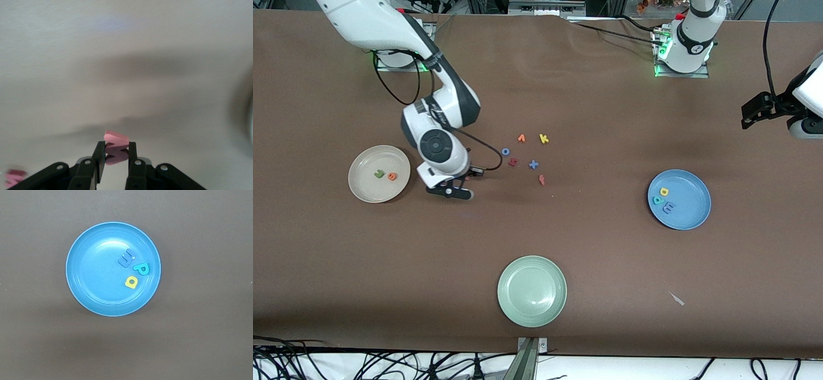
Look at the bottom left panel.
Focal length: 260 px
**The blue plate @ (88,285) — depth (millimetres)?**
Approx. 557 millimetres.

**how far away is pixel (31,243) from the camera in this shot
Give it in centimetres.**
Approx. 54.1 centimetres.

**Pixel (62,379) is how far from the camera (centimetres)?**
Approx. 59.1 centimetres.

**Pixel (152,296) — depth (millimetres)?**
Approx. 582 millimetres.

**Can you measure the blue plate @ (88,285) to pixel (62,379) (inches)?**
Approx. 9.0 inches.

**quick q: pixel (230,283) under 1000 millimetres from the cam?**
Yes.

